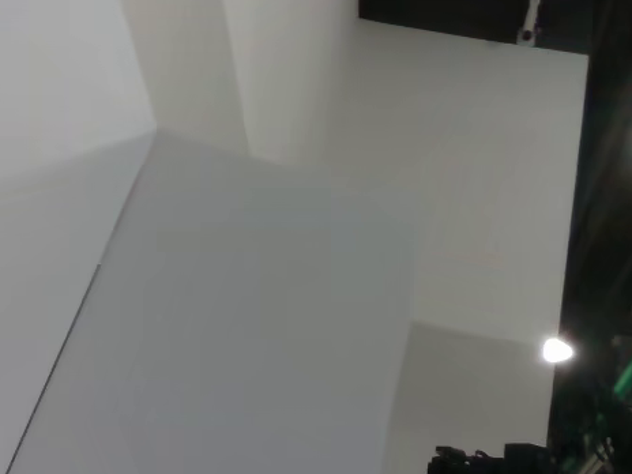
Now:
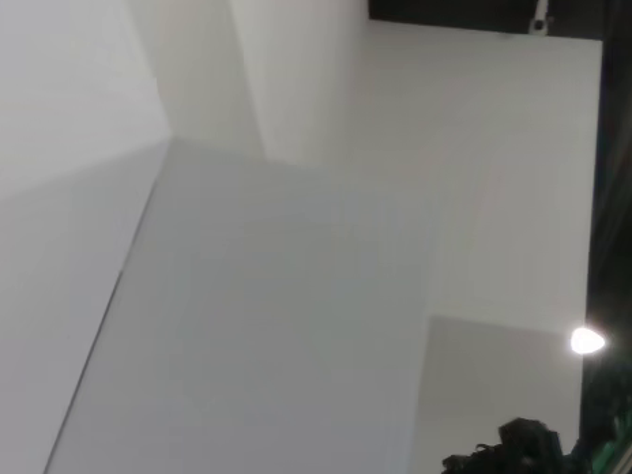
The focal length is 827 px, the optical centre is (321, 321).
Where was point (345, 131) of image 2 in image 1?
[329, 131]
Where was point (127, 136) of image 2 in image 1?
[111, 129]
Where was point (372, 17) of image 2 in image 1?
[362, 17]
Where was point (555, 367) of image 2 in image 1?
[526, 375]
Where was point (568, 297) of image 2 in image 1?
[543, 310]
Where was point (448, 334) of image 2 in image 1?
[423, 340]
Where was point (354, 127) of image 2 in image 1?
[339, 127]
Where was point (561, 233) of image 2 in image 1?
[539, 245]
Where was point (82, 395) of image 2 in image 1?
[52, 391]
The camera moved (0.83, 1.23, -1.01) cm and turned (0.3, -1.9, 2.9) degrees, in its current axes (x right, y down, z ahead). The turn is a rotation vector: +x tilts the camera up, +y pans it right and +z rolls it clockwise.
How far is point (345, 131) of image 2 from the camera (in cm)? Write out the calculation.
Same point in image 1: (329, 131)
Lens distortion: small
Corrected for the turn = (329, 131) rotated by (-0.3, 1.9, -2.9) degrees = (347, 135)
Parallax in y = 135 - 131 = 4 px, too small to triangulate
Estimated depth ≈ 253.1 cm
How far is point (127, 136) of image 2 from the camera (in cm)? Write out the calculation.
Same point in image 1: (111, 129)
Lens distortion: small
Corrected for the turn = (111, 129) rotated by (-0.3, 1.9, -2.9) degrees = (131, 145)
Parallax in y = 145 - 136 = 9 px, too small to triangulate
Estimated depth ≈ 99.6 cm
